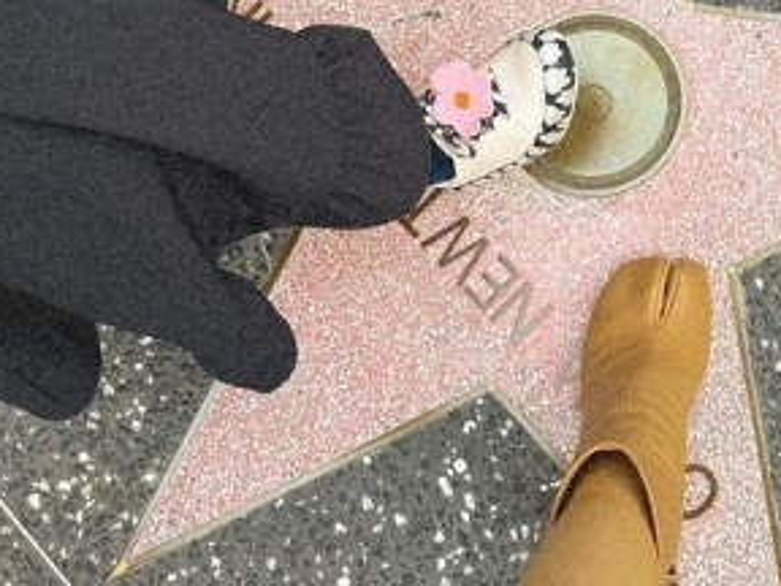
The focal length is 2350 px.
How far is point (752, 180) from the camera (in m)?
1.769
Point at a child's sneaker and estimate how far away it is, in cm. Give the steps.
Location: (500, 107)
Endpoints: (437, 153), (570, 55)
Size in pixels = sqrt((570 - 437)^2 + (153 - 55)^2) = 165 px
True size: about 12.2 cm
Distance from the camera = focal length * true size / size in pixels = 2350 * 12.2 / 165 = 173.8 cm
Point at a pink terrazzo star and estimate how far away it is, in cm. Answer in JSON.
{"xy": [559, 248], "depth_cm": 179.8}
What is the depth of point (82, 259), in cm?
151.5
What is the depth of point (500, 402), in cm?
180.3
